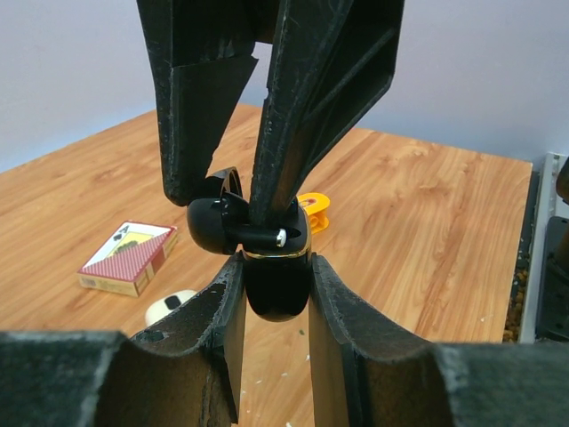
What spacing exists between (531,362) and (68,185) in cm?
62.6

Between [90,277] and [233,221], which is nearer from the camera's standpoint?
[233,221]

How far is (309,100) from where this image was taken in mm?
111

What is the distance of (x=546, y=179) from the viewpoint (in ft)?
1.814

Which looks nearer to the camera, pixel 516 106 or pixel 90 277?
pixel 90 277

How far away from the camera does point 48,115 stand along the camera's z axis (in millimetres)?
644

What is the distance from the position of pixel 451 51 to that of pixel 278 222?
621mm

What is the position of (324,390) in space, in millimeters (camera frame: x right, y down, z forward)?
(9, 39, 85)

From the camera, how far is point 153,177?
1.878 ft

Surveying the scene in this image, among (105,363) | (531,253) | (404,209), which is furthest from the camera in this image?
(404,209)

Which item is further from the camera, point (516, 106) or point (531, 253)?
point (516, 106)

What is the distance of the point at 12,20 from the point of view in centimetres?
56.4

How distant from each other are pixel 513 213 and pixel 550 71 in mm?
245

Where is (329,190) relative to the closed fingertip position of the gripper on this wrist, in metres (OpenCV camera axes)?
(0.064, -0.050, 0.388)

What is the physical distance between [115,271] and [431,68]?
0.575 metres

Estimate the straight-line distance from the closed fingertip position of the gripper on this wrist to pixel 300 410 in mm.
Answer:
184

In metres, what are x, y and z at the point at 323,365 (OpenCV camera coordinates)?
(0.009, 0.035, 0.087)

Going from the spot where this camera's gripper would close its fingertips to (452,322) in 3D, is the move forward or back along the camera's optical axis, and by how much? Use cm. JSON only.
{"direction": "forward", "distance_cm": 19.7}

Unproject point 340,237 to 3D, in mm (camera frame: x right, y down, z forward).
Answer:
(65, 28, 450)

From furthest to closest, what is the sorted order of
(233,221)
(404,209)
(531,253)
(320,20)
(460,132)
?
(460,132) → (404,209) → (531,253) → (233,221) → (320,20)

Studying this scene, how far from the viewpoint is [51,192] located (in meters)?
0.540

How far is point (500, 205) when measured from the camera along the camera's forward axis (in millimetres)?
501

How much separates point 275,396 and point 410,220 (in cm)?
27.9

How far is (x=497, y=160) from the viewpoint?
0.606 m

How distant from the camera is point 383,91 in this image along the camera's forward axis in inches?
5.63

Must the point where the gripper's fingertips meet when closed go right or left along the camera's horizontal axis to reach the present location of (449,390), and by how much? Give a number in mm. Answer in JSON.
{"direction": "right", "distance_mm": 16}

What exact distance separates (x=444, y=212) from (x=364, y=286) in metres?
0.177
